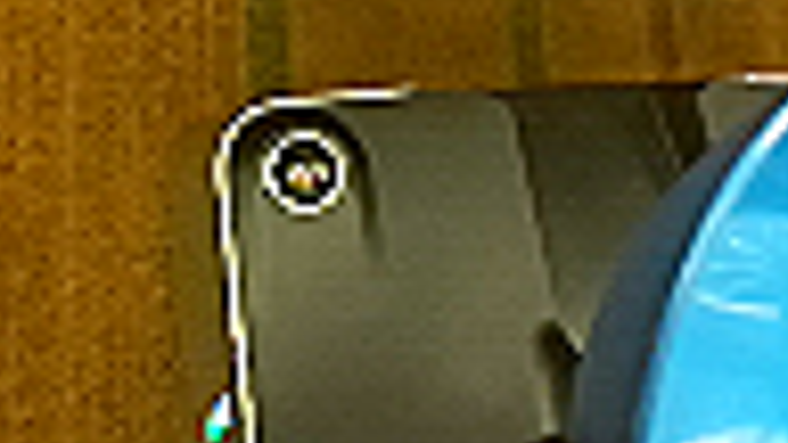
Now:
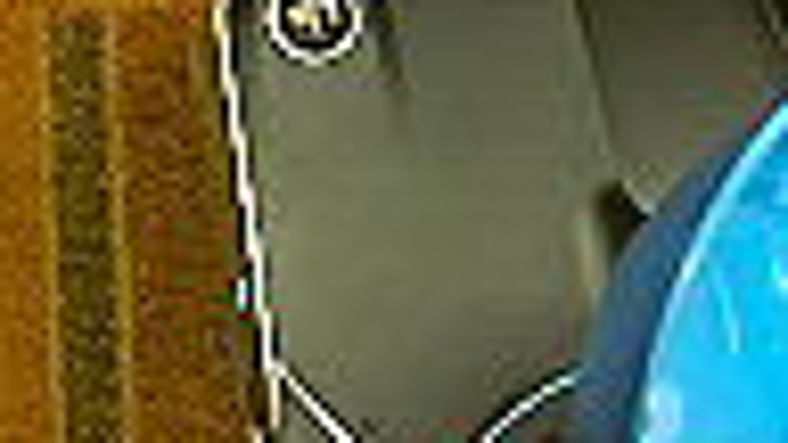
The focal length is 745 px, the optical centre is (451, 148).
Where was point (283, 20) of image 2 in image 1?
[276, 173]
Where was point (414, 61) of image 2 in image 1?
[389, 213]
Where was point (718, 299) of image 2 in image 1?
out of view
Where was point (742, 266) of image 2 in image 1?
out of view
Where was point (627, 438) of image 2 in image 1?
on the gripper
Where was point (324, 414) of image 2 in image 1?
out of view
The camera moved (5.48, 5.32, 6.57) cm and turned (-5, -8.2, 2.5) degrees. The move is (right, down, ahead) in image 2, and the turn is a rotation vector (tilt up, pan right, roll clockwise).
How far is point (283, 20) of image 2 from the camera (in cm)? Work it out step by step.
Match in image 1: (276, 173)
Lens distortion: small
Corrected for the turn = (276, 173) rotated by (5, 8.2, -2.5) degrees = (385, 113)
Shift in x = 385 - 283 = 102 px
Pixels from centre = 385 - 451 = -66 px
Depth = (focal length · move right - pixels from centre · move ahead) / shift = (745 · 5.48 - (-66) · 6.57) / 102 = (4082.6 - (-433.62)) / 102 = 4516.22 / 102 = 44.3 cm
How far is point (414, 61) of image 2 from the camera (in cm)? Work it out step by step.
Match in image 1: (389, 213)
Lens distortion: small
Corrected for the turn = (389, 213) rotated by (5, 8.2, -2.5) degrees = (497, 148)
Shift in y = 148 - 61 = 87 px
Pixels from centre = 148 - 148 = 0 px
Depth = (focal length · move down - pixels from centre · move ahead) / shift = (745 · 5.32 - 0 · 6.57) / 87 = (3963.4 - 0) / 87 = 3963.4 / 87 = 45.6 cm
